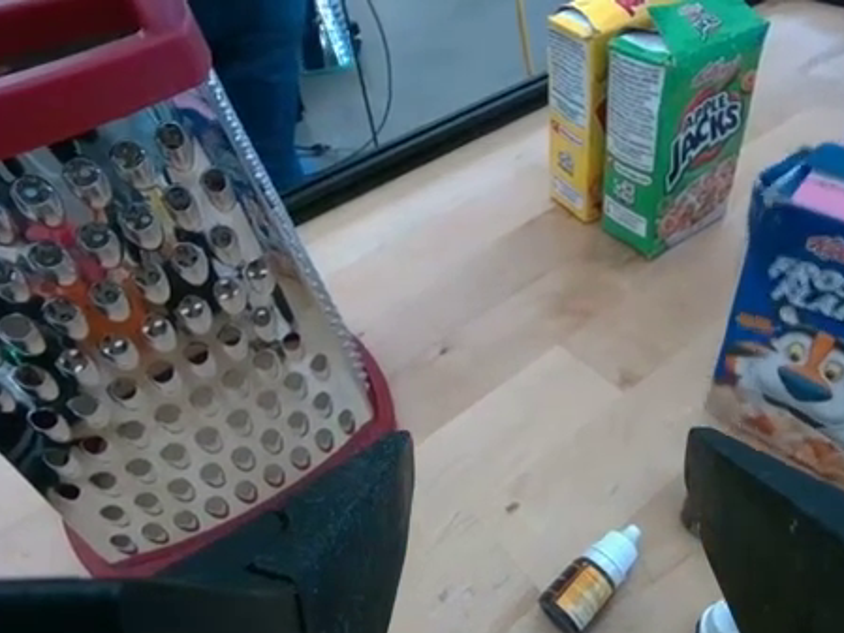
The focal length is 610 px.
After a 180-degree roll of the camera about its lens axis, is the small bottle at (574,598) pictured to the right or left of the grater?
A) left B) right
A)

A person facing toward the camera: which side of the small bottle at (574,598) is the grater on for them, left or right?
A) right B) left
A)

